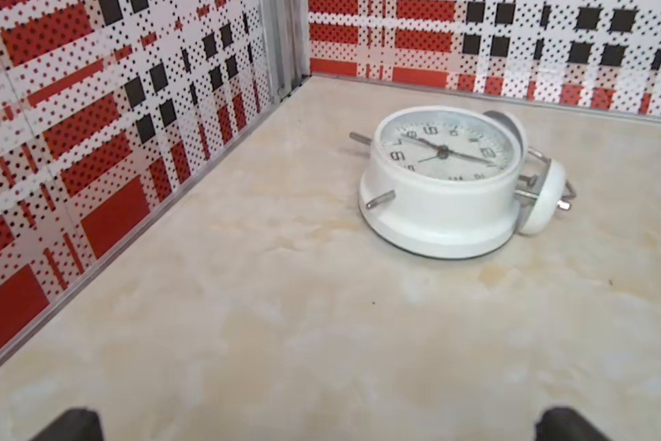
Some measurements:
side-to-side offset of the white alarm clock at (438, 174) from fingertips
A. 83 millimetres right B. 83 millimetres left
A. 83 millimetres right
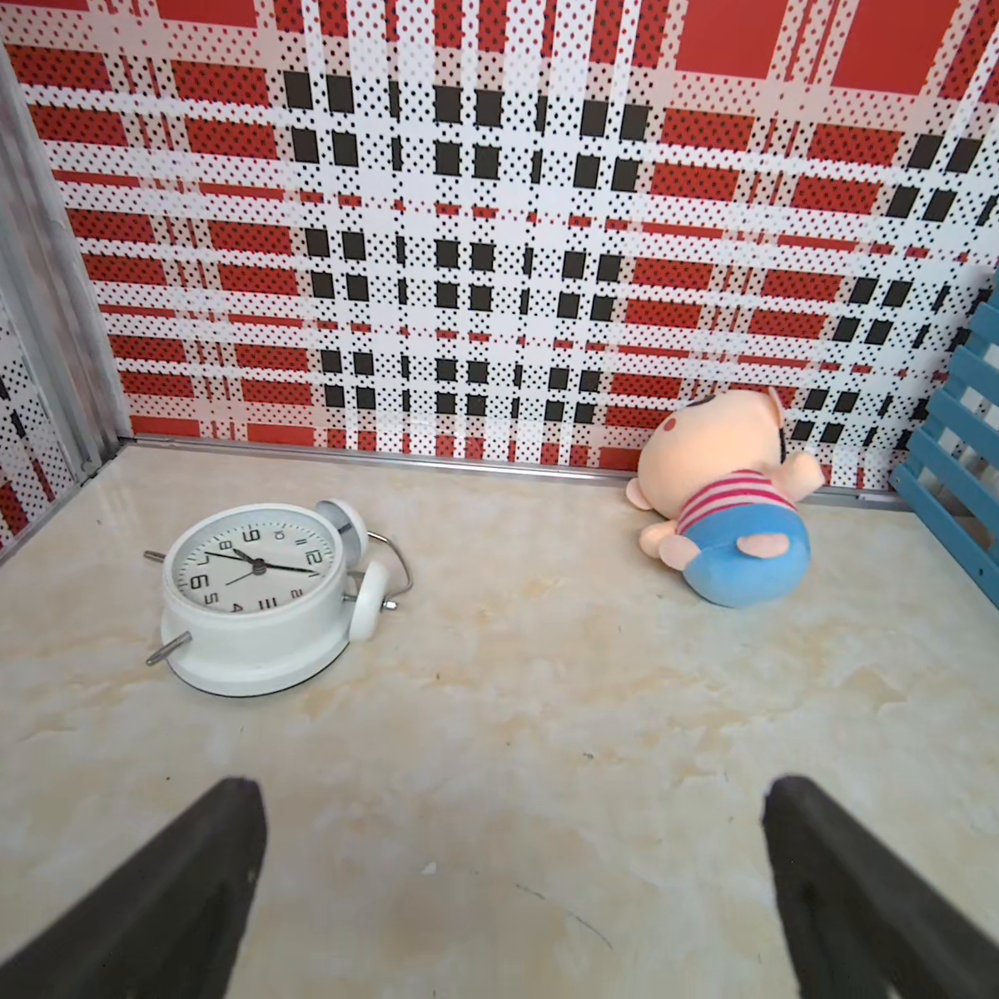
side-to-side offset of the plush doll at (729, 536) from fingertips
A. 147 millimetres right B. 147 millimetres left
A. 147 millimetres right
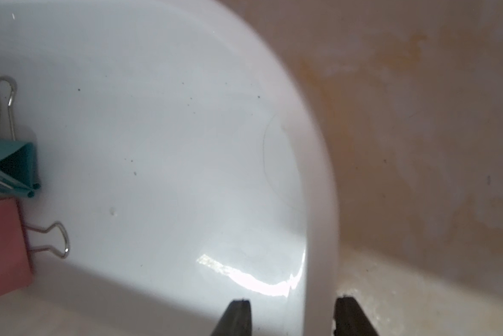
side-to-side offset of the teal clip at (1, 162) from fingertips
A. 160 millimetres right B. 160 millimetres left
B. 160 millimetres left
